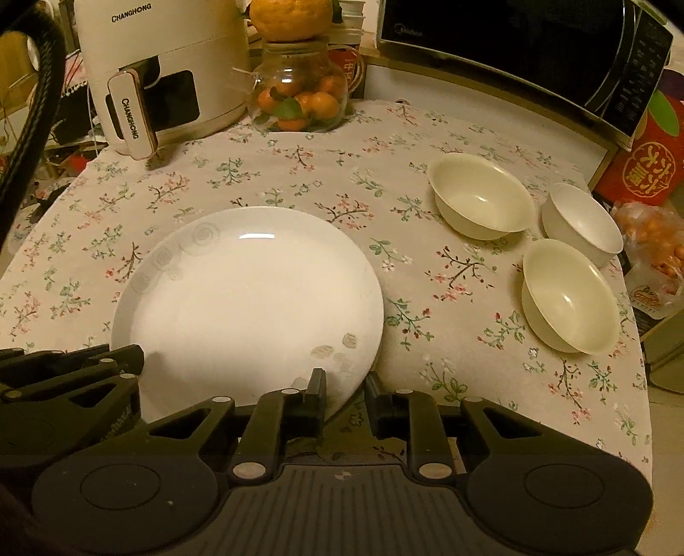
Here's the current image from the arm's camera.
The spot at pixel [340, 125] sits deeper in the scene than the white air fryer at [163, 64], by 13.3 cm.
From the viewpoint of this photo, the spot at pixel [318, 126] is 35.5 cm away.
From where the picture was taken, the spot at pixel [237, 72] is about 29.6 cm away.
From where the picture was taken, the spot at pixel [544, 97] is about 37.9 cm away.
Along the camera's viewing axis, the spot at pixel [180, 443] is 5.9 cm out.
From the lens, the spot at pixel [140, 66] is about 21.4 cm away.
